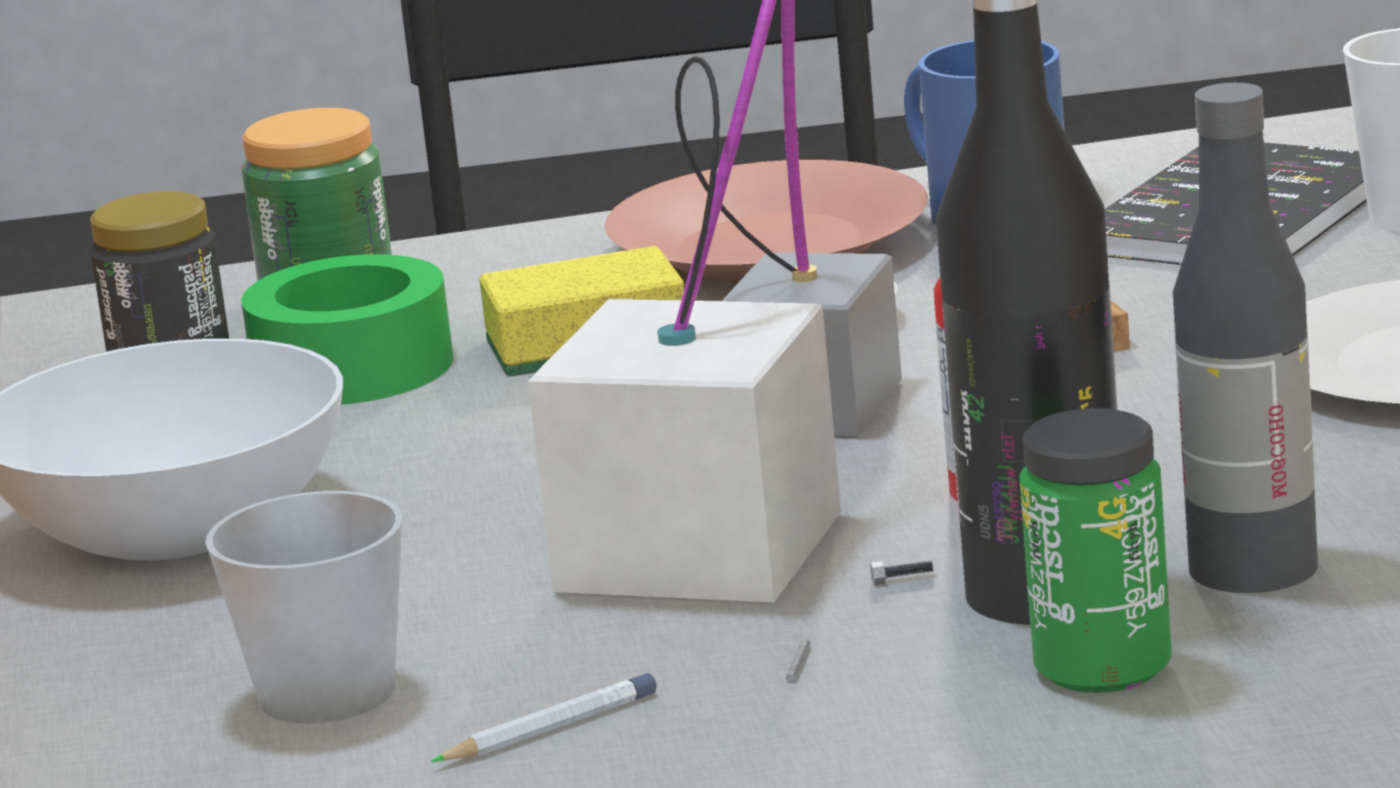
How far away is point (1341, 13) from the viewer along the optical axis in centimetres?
579.9

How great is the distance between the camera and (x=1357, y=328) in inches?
84.90

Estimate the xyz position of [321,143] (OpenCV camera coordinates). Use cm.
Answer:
(-21.5, -14.2, 230.7)

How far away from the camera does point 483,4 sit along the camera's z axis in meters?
3.62

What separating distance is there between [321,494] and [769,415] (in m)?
0.21

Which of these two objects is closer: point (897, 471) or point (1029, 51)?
point (1029, 51)

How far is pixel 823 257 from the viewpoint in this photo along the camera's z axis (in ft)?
7.03

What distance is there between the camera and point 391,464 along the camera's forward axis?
212.3cm

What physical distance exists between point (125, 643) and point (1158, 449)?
1.717ft

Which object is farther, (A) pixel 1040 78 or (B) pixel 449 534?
(B) pixel 449 534

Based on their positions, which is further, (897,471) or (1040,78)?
(897,471)

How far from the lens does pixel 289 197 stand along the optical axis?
231.3 cm

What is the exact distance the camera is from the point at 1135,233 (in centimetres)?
231.4

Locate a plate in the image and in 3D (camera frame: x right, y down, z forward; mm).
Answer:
(761,204), at (37, -114, 2450)

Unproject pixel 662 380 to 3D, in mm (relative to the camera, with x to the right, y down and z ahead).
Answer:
(-17, -6, 1880)

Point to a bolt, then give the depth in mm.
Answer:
(898,570), 1915 mm

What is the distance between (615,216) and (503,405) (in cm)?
24.8

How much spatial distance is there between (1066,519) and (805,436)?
0.732ft

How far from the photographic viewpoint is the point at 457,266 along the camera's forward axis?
2419 mm
